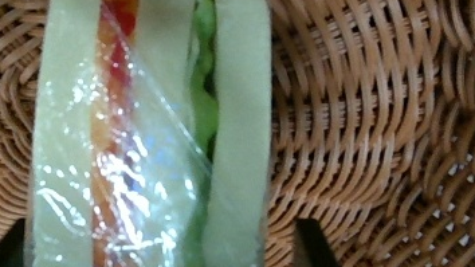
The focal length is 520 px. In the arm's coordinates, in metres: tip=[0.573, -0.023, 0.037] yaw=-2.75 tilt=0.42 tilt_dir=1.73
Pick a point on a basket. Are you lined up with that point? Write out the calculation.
Basket: at (423, 6)
Where the gripper would land: (181, 182)
Gap right in the picture: about 0.068 m
Gap up in the picture: about 0.070 m
Picture right, in the arm's axes = (cos(yaw), sin(yaw)) = (cos(-2.75), sin(-2.75)) = (-0.924, -0.382)
Picture up, in the arm's axes = (-sin(yaw), cos(yaw)) = (0.382, -0.924)
Move = gap right * picture right + gap up * picture up = 0.068 * (-0.924, -0.382) + 0.070 * (0.382, -0.924) = (-0.036, -0.091) m
Goal = tip + move = (0.573, -0.023) + (-0.036, -0.091) = (0.537, -0.114) m
Length of the move = sqrt((-0.036)^2 + (-0.091)^2) = 0.098 m
Lined up (within 0.02 m)? 0.098 >= 0.02, so no
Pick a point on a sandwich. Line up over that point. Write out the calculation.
Sandwich: at (146, 181)
Where the gripper would land: (181, 182)
Gap right in the picture: about 0.002 m
Gap up in the picture: about 0.055 m
Picture right, in the arm's axes = (cos(yaw), sin(yaw)) = (cos(-2.75), sin(-2.75)) = (-0.924, -0.382)
Picture up, in the arm's axes = (-sin(yaw), cos(yaw)) = (0.382, -0.924)
Move = gap right * picture right + gap up * picture up = 0.002 * (-0.924, -0.382) + 0.055 * (0.382, -0.924) = (0.019, -0.052) m
Goal = tip + move = (0.573, -0.023) + (0.019, -0.052) = (0.592, -0.075) m
Length of the move = sqrt(0.019^2 + (-0.052)^2) = 0.055 m
Lined up before the move (within 0.02 m)? 0.055 >= 0.02, so no
